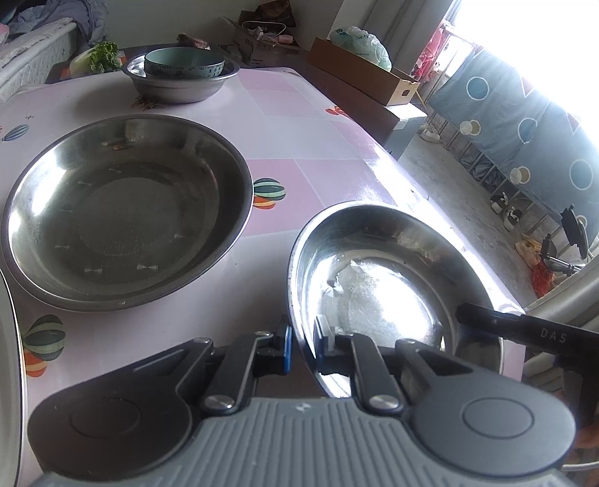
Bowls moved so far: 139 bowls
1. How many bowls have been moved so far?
So far, 139 bowls have been moved.
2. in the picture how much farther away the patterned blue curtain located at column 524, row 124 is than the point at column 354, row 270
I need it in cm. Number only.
123.0
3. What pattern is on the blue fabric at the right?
circles and triangles
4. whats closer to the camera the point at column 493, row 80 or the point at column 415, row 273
point at column 415, row 273
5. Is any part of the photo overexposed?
Yes, the upper right corner is washed out by bright light.
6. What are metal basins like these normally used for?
They are normally used for holding, washing or mixing food.
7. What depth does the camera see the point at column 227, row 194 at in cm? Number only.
19.9
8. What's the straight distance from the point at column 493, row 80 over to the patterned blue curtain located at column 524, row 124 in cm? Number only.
43.3
